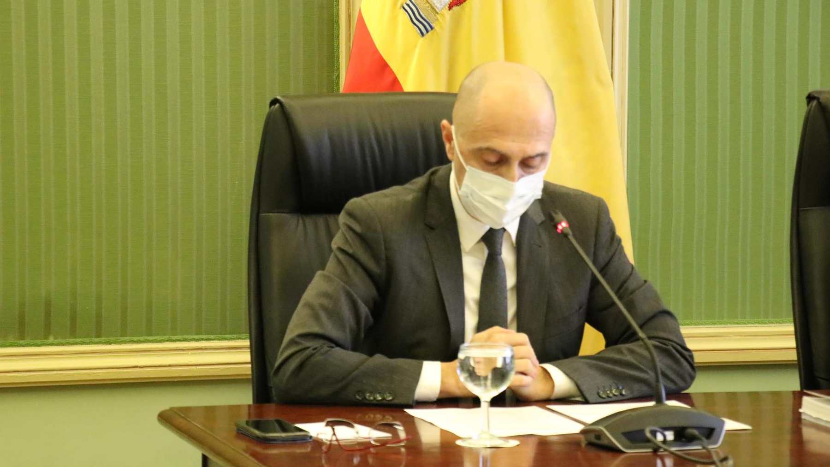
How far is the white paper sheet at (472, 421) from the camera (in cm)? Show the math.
Edges: (404, 410), (583, 425)
Actual span ≈ 23.4 cm
Apparent span = sqrt((583 - 404)^2 + (425 - 410)^2) = 180 px
Focal length ≈ 2110 px
Depth = focal length * actual span / apparent span = 2110 * 23.4 / 180 = 274.3 cm
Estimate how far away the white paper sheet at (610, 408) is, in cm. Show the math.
Edges: (556, 412), (741, 422)
Actual span ≈ 25.2 cm
Apparent span = sqrt((741 - 556)^2 + (422 - 412)^2) = 185 px
Depth = focal length * actual span / apparent span = 2110 * 25.2 / 185 = 287.4 cm
